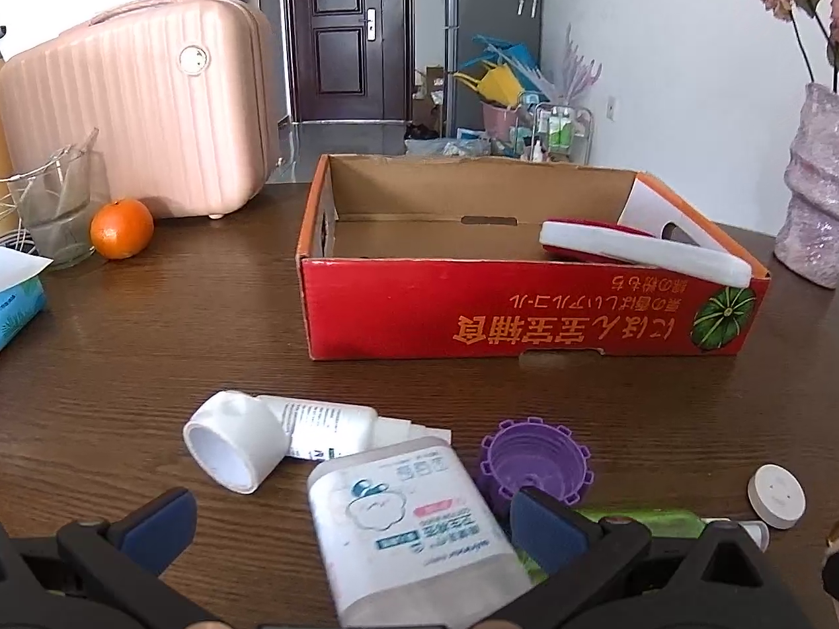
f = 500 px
Is the white tape roll at (234, 437) narrow enough to fit in the gripper, which opens to 30 mm? -> no
To reach the red carton at (484, 291), does the white tape roll at (234, 437) need to go left or right, judging by the image? -> right
To get the red carton at (484, 291) onto the white tape roll at (234, 437), is the required image direction down or up? -> down
